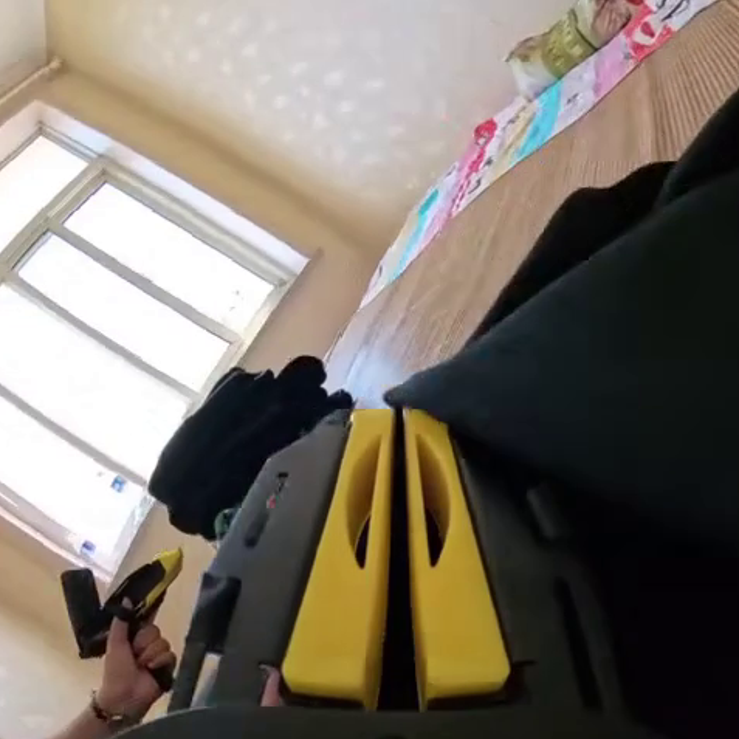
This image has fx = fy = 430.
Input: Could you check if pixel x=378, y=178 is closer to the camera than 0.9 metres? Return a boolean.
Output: False
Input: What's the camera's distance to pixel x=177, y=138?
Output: Around 1.90 metres.
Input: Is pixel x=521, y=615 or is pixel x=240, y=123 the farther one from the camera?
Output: Pixel x=240, y=123.
